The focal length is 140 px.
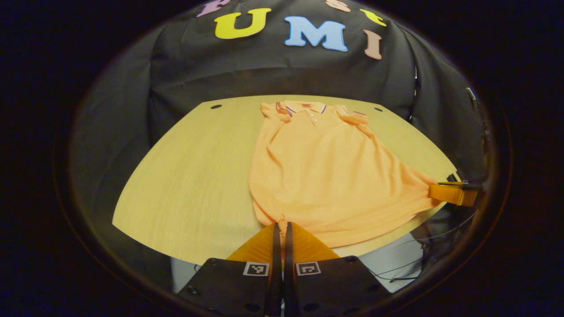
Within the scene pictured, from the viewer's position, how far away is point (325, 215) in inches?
6.98

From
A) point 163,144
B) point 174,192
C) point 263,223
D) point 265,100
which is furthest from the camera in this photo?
point 265,100

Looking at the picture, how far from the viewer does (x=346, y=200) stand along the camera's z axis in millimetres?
198

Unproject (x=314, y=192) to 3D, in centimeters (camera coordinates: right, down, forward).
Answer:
(5.3, 5.5, 21.5)

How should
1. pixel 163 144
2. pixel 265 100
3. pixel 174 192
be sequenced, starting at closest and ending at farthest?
pixel 174 192 → pixel 163 144 → pixel 265 100

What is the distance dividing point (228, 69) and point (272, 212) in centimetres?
87.7

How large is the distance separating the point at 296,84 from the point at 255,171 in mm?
729

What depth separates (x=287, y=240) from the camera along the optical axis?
10.4 centimetres

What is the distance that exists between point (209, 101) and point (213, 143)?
24.33 inches

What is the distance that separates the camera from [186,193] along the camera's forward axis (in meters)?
0.206

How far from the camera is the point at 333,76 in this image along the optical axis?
668mm

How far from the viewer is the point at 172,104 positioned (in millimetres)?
656

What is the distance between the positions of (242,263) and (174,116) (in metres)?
1.063

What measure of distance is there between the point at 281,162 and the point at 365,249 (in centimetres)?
22.3

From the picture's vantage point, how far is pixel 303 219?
0.170 meters

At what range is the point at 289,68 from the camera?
0.649m

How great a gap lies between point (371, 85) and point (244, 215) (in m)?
1.058

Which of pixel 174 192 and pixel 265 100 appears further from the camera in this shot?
pixel 265 100

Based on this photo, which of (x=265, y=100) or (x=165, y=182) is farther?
(x=265, y=100)

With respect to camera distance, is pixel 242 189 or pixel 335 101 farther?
pixel 335 101

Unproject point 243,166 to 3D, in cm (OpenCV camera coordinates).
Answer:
(-7.5, 1.0, 26.6)

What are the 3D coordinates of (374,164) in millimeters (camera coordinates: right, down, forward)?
(201, 7, 259)

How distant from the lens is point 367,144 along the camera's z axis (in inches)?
12.46
